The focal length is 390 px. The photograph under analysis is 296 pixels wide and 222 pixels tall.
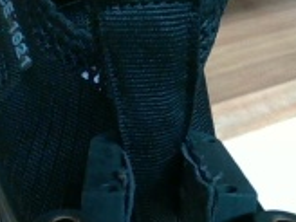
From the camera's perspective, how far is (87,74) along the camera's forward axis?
0.308 feet

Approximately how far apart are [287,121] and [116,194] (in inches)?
7.15

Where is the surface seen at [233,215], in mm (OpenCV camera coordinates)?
(17, 21, 77)

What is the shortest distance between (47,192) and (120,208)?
0.109 feet

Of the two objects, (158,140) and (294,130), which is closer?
(158,140)

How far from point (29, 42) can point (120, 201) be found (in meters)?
0.050

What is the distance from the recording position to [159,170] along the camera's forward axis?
0.314ft

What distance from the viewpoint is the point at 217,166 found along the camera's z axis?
86 mm

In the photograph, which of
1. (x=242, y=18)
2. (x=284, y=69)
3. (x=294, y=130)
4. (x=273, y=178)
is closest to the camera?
(x=273, y=178)

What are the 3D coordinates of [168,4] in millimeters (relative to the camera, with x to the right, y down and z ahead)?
(4, -22, 86)

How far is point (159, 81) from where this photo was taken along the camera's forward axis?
9.1cm

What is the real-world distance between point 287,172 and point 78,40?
16.0 centimetres

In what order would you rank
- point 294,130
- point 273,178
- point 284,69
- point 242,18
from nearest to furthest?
point 273,178
point 294,130
point 284,69
point 242,18

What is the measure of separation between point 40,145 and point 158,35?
43mm

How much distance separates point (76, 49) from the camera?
3.69 inches

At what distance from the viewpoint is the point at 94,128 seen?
0.315 ft

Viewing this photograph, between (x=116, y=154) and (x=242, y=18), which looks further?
(x=242, y=18)

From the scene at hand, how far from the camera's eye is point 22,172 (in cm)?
10.6

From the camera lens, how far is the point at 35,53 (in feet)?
0.328

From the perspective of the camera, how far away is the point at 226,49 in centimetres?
25.9

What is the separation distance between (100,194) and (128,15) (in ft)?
0.124

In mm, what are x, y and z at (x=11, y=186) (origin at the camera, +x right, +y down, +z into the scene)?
(-40, 22, 110)

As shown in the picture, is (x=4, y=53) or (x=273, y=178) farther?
(x=273, y=178)
